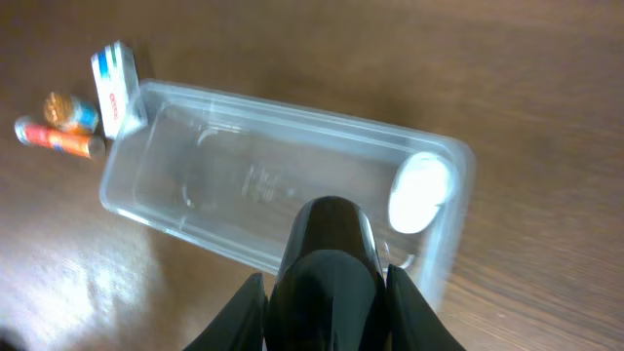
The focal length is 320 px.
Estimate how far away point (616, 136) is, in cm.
28.2
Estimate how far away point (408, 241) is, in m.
0.316
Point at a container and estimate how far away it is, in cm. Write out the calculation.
Position in the image: (215, 174)
Opposite edges: (268, 271), (302, 107)
Apparent span = √((302 - 268)² + (271 - 107)²) = 167 px
True span ≈ 19.2 cm
Depth = focal length × true span / apparent span = 320 × 19.2 / 167 = 36.8 cm
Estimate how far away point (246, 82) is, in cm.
40.2
